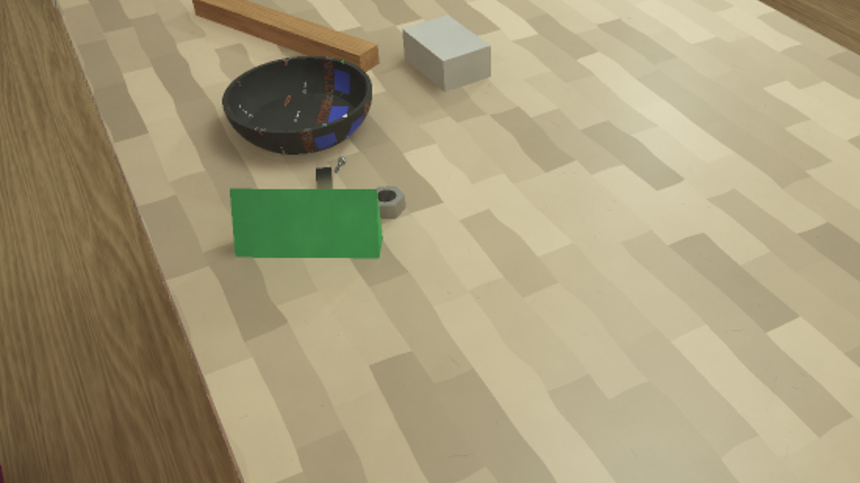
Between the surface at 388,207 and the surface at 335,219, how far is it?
2.0 in
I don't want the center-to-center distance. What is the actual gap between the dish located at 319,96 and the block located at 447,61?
2.8 in
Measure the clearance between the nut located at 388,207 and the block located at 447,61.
6.8 in
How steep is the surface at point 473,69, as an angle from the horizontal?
90°
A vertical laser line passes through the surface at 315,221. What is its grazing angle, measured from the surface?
27°
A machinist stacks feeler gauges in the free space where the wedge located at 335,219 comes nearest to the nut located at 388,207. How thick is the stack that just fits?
0.9 in
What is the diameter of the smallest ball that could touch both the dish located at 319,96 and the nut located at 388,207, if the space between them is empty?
3.1 in
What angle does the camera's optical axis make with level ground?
40°
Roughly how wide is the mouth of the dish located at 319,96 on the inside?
4.9 in
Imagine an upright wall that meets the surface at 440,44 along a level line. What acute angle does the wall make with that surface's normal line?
1°
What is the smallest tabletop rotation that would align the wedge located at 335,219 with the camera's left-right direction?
4°
